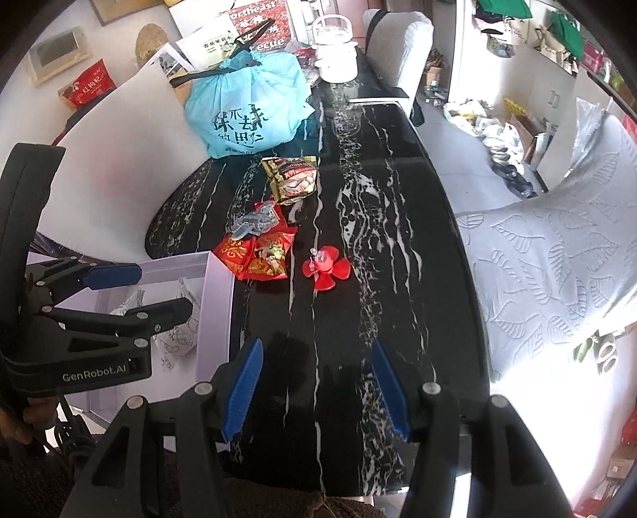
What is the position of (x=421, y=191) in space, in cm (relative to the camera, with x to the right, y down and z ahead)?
(14.6, -11.7, 31.3)

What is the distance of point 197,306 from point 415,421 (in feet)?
0.836

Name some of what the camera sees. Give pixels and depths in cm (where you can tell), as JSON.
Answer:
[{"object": "white pot", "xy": [335, 52]}, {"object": "box", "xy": [217, 303], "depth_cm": 25.4}, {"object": "red packets", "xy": [259, 255], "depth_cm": 28.7}]

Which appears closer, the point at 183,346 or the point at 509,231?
the point at 183,346

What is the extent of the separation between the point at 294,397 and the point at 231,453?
0.111 metres

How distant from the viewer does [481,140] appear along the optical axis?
134.2cm

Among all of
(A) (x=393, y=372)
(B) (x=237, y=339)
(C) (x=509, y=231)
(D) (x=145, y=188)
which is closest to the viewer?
(A) (x=393, y=372)

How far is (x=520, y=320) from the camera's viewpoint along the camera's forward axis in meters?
0.443

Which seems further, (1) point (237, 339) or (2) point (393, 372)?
(1) point (237, 339)

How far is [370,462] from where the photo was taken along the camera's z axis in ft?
0.613

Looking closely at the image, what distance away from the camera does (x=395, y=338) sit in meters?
0.234

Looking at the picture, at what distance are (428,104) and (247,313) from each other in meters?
2.289

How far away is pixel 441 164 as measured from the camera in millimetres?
1293

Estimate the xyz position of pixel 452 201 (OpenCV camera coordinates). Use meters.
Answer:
(0.756, -0.405, 1.183)

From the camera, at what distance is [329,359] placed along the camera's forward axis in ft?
0.775

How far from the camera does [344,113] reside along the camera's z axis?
42.0cm

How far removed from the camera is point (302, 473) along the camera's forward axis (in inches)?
7.53

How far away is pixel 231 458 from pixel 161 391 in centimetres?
12.4
